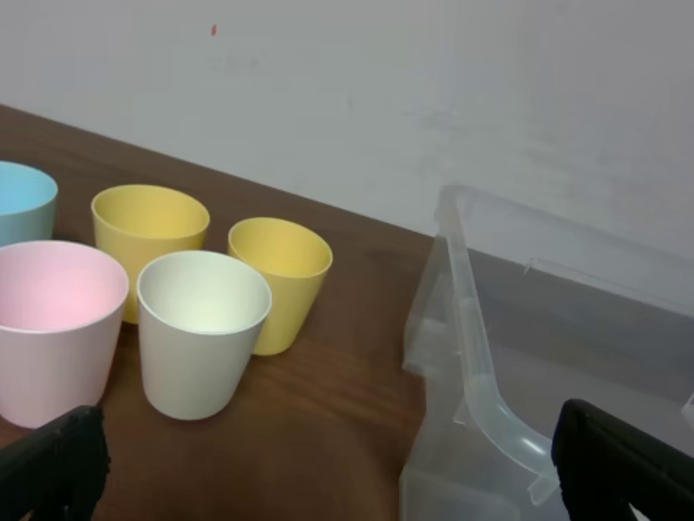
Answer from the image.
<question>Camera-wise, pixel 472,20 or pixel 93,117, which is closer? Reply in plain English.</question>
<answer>That would be pixel 472,20.</answer>
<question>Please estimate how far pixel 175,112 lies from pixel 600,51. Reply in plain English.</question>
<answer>Estimated: 503 millimeters.</answer>
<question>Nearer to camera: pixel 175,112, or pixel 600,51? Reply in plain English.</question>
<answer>Pixel 600,51.</answer>
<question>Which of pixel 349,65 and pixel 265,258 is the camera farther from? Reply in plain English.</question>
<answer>Farther: pixel 349,65</answer>
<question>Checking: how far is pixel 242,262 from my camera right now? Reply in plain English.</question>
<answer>Around 291 millimeters.</answer>
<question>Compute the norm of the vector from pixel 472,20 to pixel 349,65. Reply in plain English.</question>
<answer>My estimate is 141 millimeters.</answer>
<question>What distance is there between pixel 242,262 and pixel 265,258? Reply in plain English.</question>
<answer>It comes to 73 millimeters.</answer>
